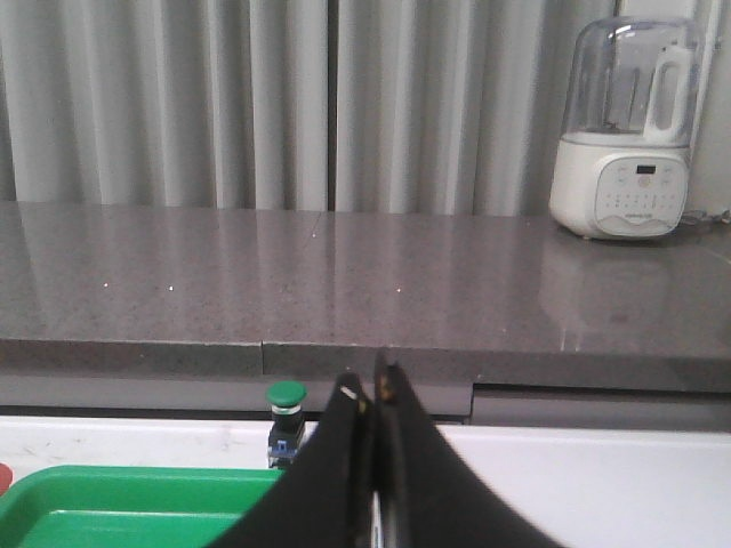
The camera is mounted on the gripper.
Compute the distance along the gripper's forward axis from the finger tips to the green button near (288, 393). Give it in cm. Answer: approximately 36.3 cm
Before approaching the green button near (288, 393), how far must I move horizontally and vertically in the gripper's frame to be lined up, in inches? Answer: left: 3.0 in, down: 9.4 in
